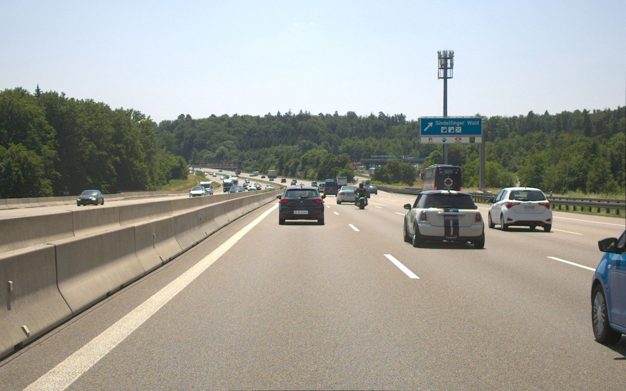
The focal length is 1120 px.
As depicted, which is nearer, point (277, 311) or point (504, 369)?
point (504, 369)

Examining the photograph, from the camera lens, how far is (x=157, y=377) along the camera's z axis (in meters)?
8.81

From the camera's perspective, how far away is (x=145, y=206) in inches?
1295

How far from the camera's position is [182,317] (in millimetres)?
12755

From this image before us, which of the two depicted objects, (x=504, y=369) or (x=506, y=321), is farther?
(x=506, y=321)

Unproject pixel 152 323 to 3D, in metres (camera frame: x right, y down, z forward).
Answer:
(-1.74, 1.43, 12.22)

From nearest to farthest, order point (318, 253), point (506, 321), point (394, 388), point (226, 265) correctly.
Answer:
1. point (394, 388)
2. point (506, 321)
3. point (226, 265)
4. point (318, 253)

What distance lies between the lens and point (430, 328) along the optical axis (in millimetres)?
11891

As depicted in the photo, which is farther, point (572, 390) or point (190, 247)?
point (190, 247)

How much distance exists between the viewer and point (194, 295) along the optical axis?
50.1 feet

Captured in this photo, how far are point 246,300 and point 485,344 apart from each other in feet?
15.2

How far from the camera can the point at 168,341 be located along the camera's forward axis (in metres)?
10.8

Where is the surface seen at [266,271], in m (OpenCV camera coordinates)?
(-0.77, 1.39, 19.62)

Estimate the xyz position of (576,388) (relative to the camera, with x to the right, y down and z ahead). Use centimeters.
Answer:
(203, 149, 854)

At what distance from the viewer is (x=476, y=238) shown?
25.2 m

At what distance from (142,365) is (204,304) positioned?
477 cm

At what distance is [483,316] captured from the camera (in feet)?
42.5

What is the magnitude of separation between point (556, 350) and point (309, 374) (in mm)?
2657

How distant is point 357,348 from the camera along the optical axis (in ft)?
34.5

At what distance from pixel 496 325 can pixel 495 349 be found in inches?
67.8

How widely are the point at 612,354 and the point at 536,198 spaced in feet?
86.9

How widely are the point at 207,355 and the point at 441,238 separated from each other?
15.9 metres

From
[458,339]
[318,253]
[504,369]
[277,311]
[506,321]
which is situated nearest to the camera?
[504,369]
